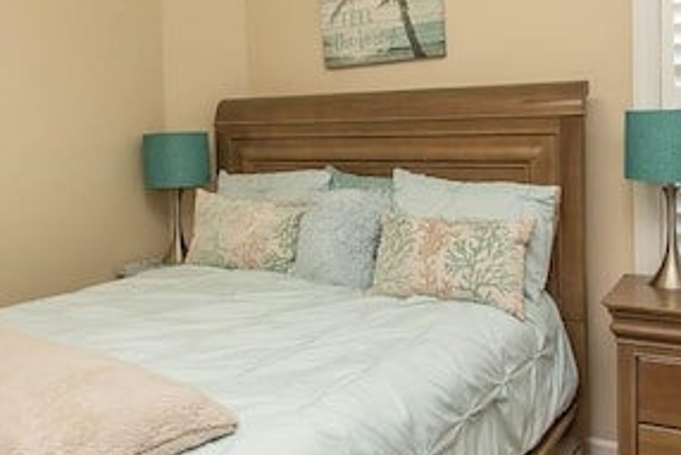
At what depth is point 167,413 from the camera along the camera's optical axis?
1.35m

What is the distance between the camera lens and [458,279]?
2.41 metres

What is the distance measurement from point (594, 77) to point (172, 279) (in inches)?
70.1

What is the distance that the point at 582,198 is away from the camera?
2766 mm

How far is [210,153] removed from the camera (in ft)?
11.9

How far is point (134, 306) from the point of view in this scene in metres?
2.48

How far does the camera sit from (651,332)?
231 cm

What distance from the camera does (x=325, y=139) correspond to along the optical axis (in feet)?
10.8

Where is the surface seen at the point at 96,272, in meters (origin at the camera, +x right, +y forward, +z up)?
(-1.10, 3.42, -0.20)

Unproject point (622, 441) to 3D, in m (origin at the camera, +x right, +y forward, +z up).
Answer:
(0.90, 2.41, -0.67)

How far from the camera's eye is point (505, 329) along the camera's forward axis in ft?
7.35

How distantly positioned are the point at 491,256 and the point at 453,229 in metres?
0.16

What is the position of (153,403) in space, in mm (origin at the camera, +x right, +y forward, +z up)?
(-331, 1356, -309)

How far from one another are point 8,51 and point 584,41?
7.50 ft

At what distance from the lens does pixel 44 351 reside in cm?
158

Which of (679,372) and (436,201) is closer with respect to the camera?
(679,372)

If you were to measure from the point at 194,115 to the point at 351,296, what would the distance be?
5.25 feet

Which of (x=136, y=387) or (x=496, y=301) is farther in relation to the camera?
(x=496, y=301)

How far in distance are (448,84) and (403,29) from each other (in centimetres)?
32

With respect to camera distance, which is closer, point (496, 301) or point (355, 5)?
point (496, 301)

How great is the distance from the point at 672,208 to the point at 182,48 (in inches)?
94.3

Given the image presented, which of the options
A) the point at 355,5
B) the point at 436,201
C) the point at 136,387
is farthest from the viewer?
the point at 355,5

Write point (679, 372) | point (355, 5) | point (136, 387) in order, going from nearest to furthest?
point (136, 387) → point (679, 372) → point (355, 5)
